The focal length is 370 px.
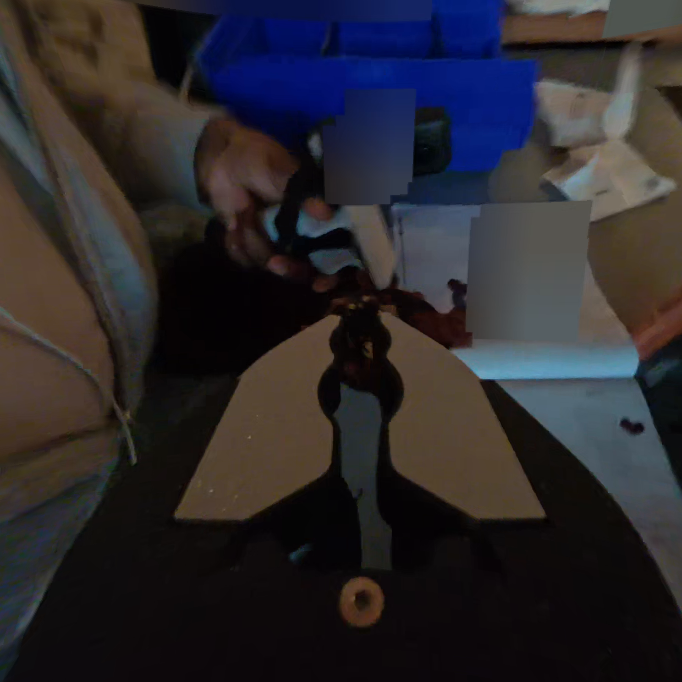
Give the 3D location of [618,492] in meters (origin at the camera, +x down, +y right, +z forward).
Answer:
(0.100, 0.182, 0.227)

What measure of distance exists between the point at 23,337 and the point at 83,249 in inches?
2.06

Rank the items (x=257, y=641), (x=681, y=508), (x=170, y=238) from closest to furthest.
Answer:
(x=257, y=641)
(x=681, y=508)
(x=170, y=238)

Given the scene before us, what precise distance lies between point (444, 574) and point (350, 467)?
205 mm

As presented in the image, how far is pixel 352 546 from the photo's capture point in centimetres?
22.5

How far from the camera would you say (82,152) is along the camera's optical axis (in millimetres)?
201

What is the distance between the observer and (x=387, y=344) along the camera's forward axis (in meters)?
0.109

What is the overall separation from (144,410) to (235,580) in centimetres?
26.1

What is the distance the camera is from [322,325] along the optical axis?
117 millimetres

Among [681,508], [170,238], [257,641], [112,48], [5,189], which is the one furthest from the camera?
[112,48]

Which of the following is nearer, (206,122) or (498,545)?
(498,545)

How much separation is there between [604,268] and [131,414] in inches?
15.46

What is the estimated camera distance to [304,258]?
0.248 meters

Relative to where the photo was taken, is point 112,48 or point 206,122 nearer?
point 206,122

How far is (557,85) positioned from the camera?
430 mm

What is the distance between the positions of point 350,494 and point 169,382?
0.161 metres

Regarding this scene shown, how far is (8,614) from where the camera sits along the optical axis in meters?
0.166

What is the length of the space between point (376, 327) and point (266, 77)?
305 millimetres

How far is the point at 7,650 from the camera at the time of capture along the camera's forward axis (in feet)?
0.729

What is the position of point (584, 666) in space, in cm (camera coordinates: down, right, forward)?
(3.9, 2.9, 4.1)

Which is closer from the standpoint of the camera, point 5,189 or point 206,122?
point 5,189

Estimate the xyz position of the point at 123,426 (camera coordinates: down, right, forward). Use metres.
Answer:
(0.047, -0.115, 0.206)

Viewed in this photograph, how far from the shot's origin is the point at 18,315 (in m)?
0.162
